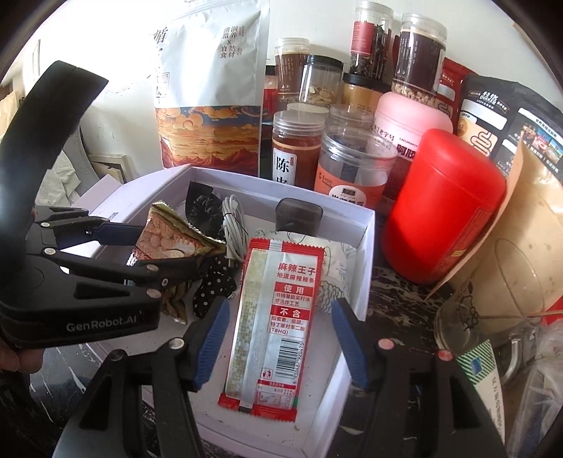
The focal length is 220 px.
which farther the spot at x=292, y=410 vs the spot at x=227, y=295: The spot at x=227, y=295
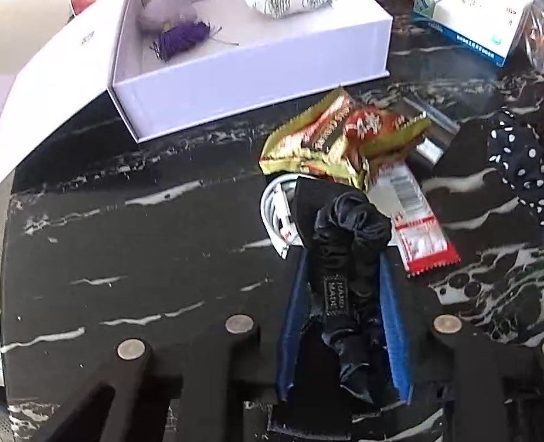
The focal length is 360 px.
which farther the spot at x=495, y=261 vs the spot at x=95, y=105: The spot at x=95, y=105
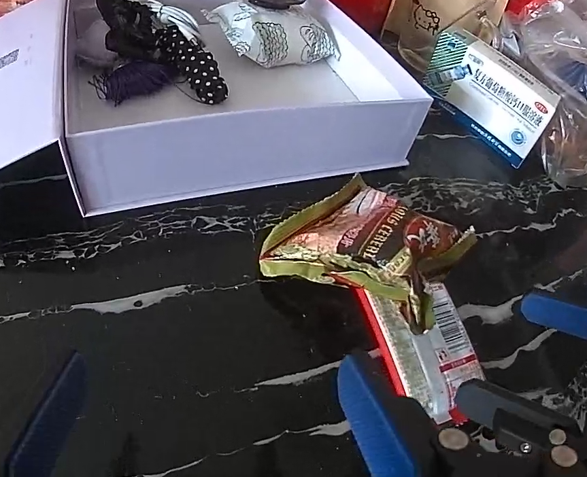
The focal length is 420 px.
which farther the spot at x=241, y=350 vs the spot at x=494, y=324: The spot at x=494, y=324
